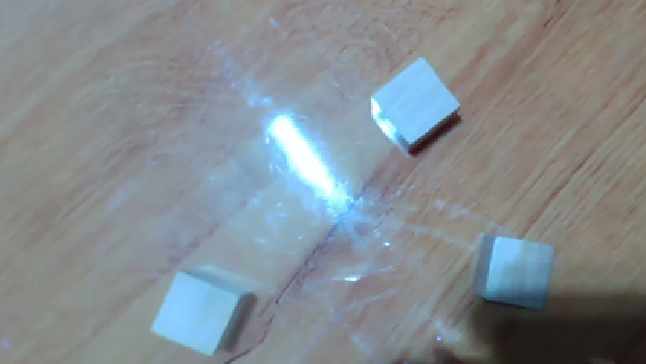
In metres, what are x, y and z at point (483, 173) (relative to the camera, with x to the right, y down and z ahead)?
(0.080, -0.004, 0.341)

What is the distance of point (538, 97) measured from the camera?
0.342 m

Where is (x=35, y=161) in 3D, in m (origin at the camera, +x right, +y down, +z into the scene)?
(-0.140, -0.010, 0.357)

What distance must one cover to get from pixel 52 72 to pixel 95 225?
0.078m

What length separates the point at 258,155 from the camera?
1.147ft

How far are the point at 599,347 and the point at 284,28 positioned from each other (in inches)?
8.81

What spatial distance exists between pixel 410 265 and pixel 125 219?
0.142 meters

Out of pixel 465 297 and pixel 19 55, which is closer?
pixel 465 297

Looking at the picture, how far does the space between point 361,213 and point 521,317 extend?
96 mm

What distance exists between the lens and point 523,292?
12.13 inches

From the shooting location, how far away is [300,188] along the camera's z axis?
347 mm

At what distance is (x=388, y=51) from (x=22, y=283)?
0.700ft

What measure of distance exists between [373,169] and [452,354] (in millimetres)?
100

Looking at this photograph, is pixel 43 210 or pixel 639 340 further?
pixel 43 210

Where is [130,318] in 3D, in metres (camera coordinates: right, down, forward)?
(-0.094, 0.067, 0.348)

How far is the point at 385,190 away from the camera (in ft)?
1.127

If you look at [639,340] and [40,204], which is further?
[40,204]

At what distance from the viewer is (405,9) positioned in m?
0.350

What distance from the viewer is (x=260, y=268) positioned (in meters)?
0.346

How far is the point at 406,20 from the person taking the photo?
34.9 centimetres

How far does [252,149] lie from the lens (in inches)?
13.78
